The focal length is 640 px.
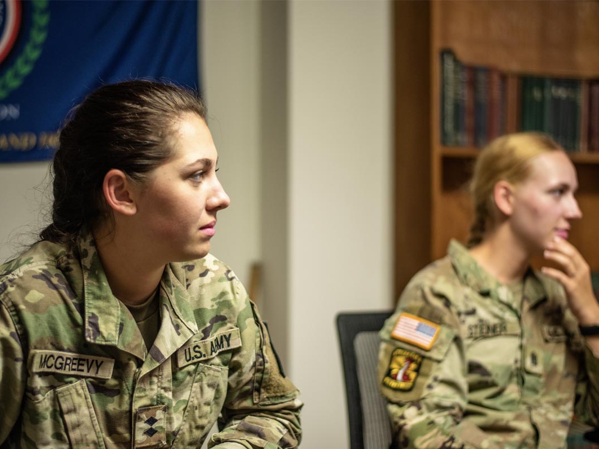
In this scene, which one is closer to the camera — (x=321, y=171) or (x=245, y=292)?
(x=245, y=292)

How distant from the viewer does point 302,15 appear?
2.51m

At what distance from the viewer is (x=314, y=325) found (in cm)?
257

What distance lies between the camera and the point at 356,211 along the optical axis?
2.64 m

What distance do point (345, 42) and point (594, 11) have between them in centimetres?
115

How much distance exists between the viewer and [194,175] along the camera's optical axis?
117 cm

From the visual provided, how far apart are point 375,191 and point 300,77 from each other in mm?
557

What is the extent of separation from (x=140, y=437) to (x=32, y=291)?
1.08 feet

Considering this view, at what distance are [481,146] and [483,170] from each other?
71 centimetres

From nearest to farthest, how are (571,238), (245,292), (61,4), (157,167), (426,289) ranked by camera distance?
(157,167)
(245,292)
(426,289)
(61,4)
(571,238)

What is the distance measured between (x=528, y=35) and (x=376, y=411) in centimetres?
181

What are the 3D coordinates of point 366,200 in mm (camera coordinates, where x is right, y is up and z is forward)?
(278, 101, 2655)

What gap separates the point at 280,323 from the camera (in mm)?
2620

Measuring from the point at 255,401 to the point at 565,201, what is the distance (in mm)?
1029

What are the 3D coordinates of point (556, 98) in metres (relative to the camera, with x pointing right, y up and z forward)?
(1.06, 0.52, 2.67)

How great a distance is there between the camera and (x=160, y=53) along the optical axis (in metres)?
2.48

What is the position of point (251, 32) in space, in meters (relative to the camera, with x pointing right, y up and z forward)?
(-0.21, 0.83, 2.76)

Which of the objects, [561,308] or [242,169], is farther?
[242,169]

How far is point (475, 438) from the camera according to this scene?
5.17 feet

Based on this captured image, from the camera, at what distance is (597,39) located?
2.84 m

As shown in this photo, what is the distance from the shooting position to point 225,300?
133cm

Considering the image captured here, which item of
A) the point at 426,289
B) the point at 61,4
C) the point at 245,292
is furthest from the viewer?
the point at 61,4

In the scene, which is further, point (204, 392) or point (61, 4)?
point (61, 4)
